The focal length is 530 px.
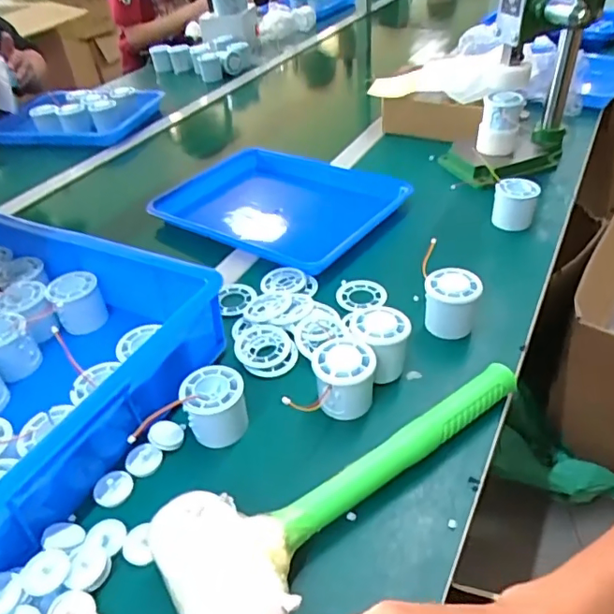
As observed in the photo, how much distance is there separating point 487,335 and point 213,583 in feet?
1.245

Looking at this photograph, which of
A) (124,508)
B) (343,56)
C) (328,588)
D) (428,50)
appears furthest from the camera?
(343,56)

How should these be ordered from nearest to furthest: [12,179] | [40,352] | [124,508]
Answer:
[124,508]
[40,352]
[12,179]

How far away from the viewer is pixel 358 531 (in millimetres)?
412

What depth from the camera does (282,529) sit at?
1.224 ft

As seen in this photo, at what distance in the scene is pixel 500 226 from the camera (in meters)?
0.728

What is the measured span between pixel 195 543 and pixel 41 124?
3.170 feet

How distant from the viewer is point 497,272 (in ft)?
2.252

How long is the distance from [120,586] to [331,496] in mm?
166

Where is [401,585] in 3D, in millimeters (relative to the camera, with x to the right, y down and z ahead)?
(68, 200, 383)

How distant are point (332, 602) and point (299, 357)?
0.789 feet

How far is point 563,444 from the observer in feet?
3.937

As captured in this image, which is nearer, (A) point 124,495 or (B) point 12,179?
(A) point 124,495

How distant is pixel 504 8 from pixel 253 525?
0.724 meters

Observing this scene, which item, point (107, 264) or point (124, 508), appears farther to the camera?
point (107, 264)

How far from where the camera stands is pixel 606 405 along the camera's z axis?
3.681 feet

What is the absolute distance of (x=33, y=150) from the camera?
3.304 ft

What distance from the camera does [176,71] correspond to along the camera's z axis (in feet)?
4.434

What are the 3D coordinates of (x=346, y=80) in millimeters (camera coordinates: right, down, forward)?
(143, -818, 1920)

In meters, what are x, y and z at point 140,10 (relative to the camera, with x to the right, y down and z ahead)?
(-0.536, -0.955, 1.718)

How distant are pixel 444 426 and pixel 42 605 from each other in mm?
329

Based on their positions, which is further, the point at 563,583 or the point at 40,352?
the point at 40,352

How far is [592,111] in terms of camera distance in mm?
979
